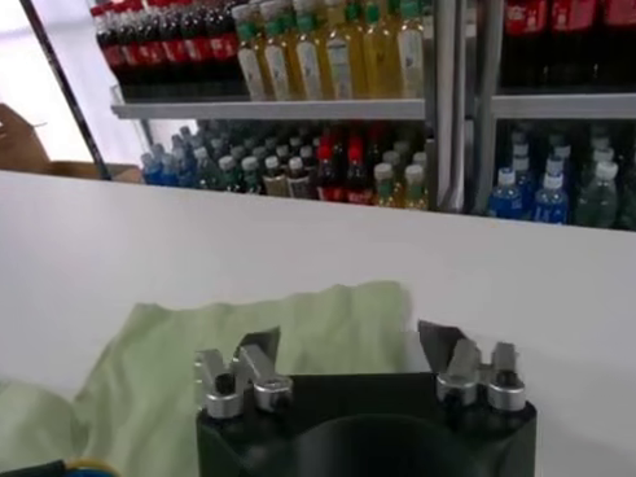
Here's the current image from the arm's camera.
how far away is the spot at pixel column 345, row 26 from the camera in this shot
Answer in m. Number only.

0.820

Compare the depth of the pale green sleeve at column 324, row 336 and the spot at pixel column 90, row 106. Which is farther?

spot at pixel column 90, row 106

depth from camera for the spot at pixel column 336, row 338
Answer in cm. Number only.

23.4

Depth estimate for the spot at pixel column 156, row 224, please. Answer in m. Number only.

0.387

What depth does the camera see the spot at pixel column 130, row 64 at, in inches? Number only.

43.4

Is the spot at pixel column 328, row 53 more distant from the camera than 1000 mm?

No.

